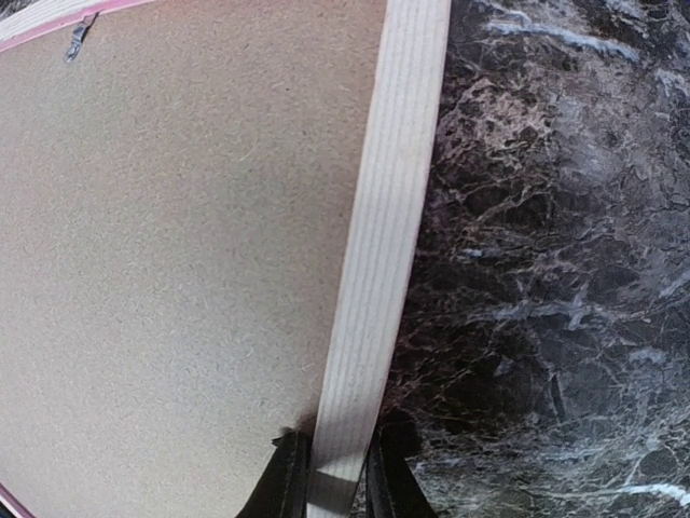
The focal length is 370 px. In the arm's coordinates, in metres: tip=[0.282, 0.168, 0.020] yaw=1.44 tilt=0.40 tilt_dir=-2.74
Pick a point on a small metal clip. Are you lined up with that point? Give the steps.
Small metal clip: at (80, 32)
Going straight down, the gripper lands at: (336, 447)
Gap right in the image ≈ -0.105 m
Gap up in the image ≈ 0.141 m
Image right, in the arm's axes = (cos(yaw), sin(yaw)) = (cos(1.44), sin(1.44)) = (0.130, 0.991)
Image up, in the arm's axes = (-sin(yaw), cos(yaw)) = (-0.991, 0.130)
Move = gap right × image right + gap up × image up = -0.105 × (0.130, 0.991) + 0.141 × (-0.991, 0.130) = (-0.153, -0.086) m
New position = tip + move = (0.282, 0.168) + (-0.153, -0.086) = (0.129, 0.082) m
Length of the move = √((-0.153)² + (-0.086)²) = 0.176 m
Lined up (within 0.02 m)? 0.176 ≥ 0.02, so no
